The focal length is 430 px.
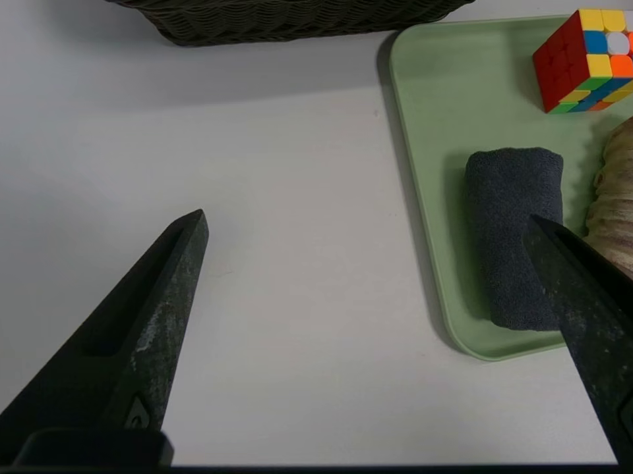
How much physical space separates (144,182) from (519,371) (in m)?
0.306

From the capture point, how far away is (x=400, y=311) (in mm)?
307

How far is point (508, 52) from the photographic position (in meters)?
0.358

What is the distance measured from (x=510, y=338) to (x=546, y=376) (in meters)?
0.040

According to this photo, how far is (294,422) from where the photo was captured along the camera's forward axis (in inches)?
11.20

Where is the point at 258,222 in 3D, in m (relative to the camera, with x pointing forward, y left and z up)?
(0.310, 0.042, 0.010)

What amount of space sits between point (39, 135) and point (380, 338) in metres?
0.282

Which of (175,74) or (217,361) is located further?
(175,74)

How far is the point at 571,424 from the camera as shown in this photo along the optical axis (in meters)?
0.302

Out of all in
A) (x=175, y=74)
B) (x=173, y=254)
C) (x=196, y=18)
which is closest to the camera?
(x=173, y=254)

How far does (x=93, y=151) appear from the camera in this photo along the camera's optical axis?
308 millimetres

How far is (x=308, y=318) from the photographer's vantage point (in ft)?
0.982

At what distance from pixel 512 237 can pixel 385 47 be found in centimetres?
18.8

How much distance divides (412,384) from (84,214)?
25.8 centimetres

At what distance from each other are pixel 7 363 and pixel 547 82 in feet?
1.462

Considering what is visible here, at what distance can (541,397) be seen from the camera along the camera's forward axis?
0.998 ft

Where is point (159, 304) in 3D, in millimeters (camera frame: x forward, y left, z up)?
(86, 32, -14)

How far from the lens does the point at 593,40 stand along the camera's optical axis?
0.987 feet

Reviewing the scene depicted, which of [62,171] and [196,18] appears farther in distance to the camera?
[62,171]

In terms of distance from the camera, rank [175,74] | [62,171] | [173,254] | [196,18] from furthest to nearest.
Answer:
1. [175,74]
2. [62,171]
3. [196,18]
4. [173,254]

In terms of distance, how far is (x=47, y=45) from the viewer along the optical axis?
321 mm

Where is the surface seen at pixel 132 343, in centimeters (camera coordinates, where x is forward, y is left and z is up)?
(7.7, 3.3, -1.9)

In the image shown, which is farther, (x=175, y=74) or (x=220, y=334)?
(x=175, y=74)
